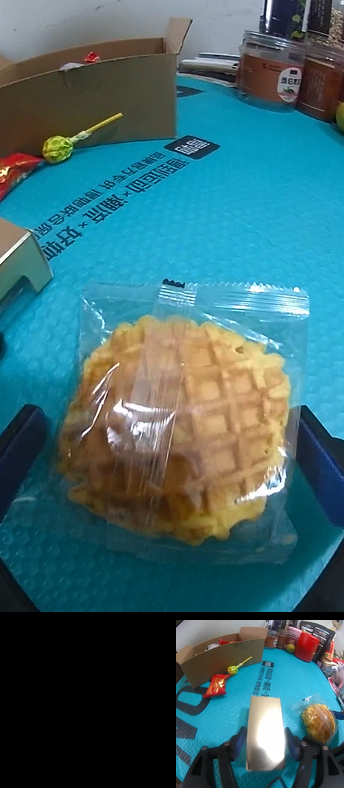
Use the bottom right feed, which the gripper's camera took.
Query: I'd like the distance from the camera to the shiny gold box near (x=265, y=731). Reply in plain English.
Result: The range from the camera to the shiny gold box near (x=265, y=731) is 9.5 cm.
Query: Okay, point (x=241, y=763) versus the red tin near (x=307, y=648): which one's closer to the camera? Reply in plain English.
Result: Of point (x=241, y=763) and the red tin near (x=307, y=648), the one in front from the camera's view is point (x=241, y=763).
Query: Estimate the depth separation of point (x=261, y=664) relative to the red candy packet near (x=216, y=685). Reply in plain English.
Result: The depth of point (x=261, y=664) exceeds that of the red candy packet near (x=216, y=685) by 9.2 cm.
